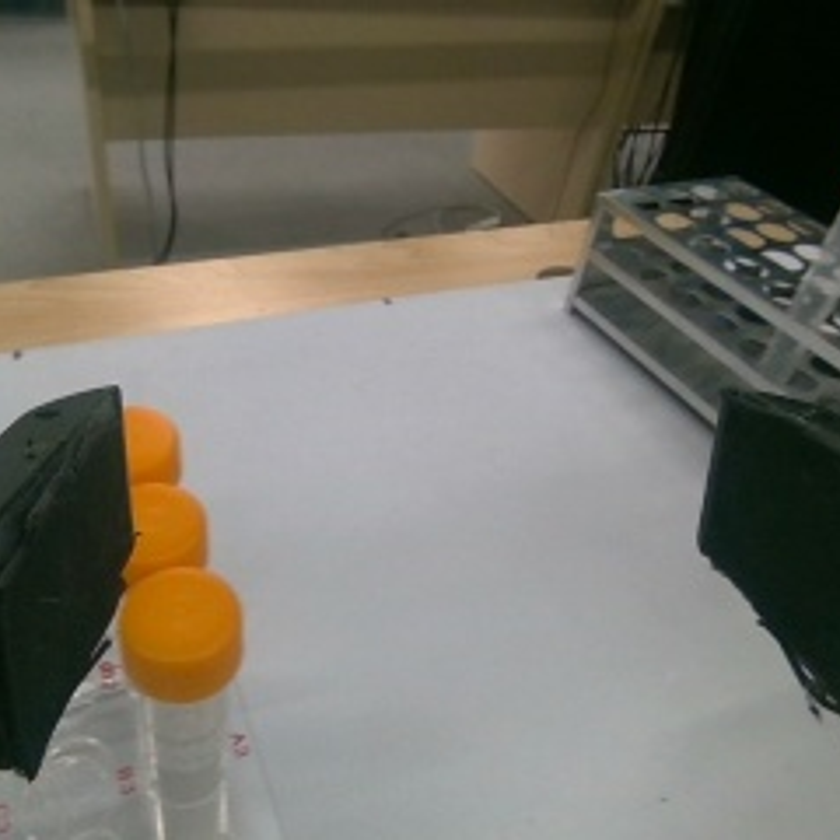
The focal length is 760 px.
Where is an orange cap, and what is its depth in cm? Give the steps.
Location: (183, 607)
Opposite edges: (180, 568), (180, 701)
Size in pixels = 701 - 568 = 133 px
Actual size ≈ 2.2 cm
Distance = focal length · actual size / size in pixels = 760 · 2.2 / 133 = 12.6 cm
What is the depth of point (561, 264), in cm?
52.7
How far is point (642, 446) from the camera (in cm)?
35.9
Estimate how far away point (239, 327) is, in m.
0.405
